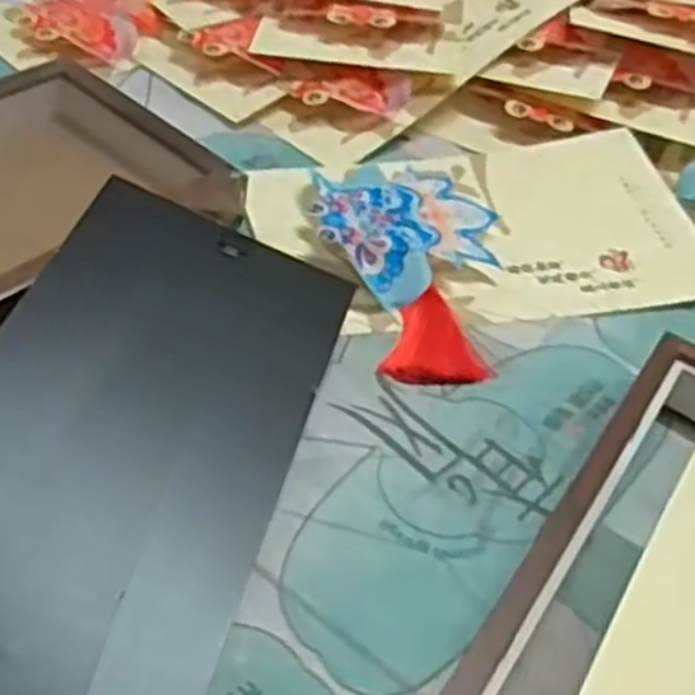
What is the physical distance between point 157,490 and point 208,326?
11.0cm

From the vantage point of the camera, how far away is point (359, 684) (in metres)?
0.435

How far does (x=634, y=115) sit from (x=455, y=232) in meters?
0.255

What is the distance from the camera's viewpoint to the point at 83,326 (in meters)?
0.505

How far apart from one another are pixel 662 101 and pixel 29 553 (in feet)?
2.113

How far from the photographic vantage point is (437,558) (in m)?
0.490

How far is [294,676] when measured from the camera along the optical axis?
43.1cm

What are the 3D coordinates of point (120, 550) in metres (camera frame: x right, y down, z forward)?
(-0.108, 0.096, 0.442)

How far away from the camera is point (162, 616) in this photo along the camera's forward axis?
1.412 ft

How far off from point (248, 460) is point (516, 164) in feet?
1.208

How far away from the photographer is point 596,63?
79.8 centimetres

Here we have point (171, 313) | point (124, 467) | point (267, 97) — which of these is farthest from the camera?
point (267, 97)

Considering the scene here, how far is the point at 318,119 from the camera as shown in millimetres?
755

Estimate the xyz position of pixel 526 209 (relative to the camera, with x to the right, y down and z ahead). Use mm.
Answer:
(133, -105, 714)

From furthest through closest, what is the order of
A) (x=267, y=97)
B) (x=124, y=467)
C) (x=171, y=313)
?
(x=267, y=97) → (x=171, y=313) → (x=124, y=467)

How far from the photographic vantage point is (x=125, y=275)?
535 millimetres

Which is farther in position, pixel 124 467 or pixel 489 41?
pixel 489 41

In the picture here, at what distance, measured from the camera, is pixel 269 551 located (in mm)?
471

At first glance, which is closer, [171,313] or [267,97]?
[171,313]

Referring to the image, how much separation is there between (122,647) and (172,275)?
220 mm

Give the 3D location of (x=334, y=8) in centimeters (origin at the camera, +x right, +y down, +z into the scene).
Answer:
(-1.1, -28.9, 77.9)

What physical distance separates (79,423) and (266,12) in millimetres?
489
